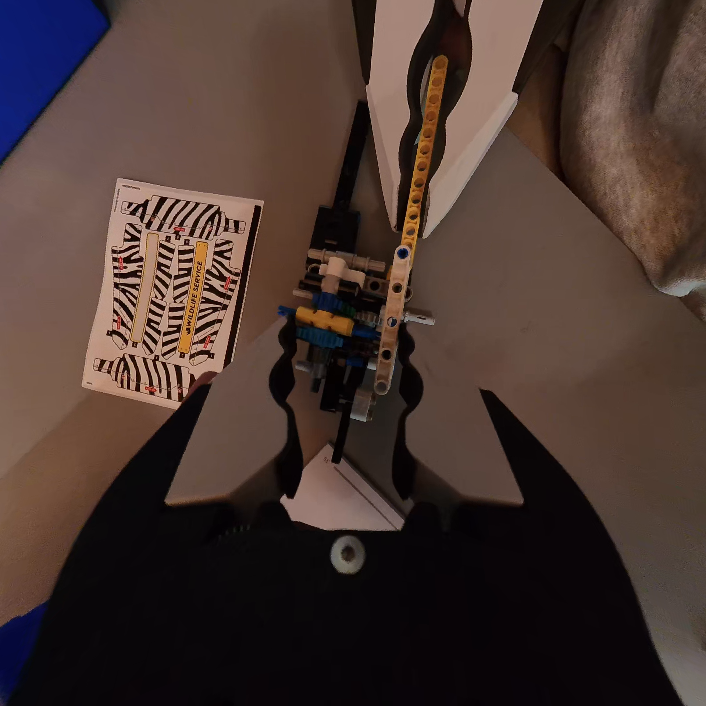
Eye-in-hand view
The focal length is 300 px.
Range to point (202,448)? Use centimeters.
Answer: 7.3 cm.
Point (110,419) or point (481,414): which one is nearer the camera?
Answer: Point (481,414).
What is the depth value of point (63,530)? Use centimeters.
Answer: 20.9 cm.
dist point (587,27) to point (110,419)? Use centimeters.
Answer: 38.2 cm.
For point (22,574) and point (664,238), whose distance to the camera is larger?
Answer: Point (22,574).
